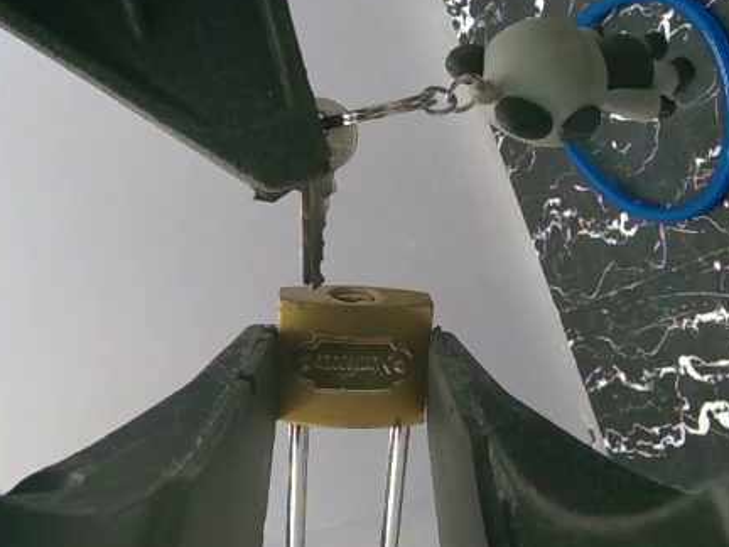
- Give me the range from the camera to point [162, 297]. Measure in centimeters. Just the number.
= 72.2
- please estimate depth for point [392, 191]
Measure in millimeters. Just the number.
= 797
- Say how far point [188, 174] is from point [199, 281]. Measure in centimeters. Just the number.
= 11.4
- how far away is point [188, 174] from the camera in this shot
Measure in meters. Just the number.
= 0.756
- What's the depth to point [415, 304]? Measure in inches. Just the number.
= 5.5
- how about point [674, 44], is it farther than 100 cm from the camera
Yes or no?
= no
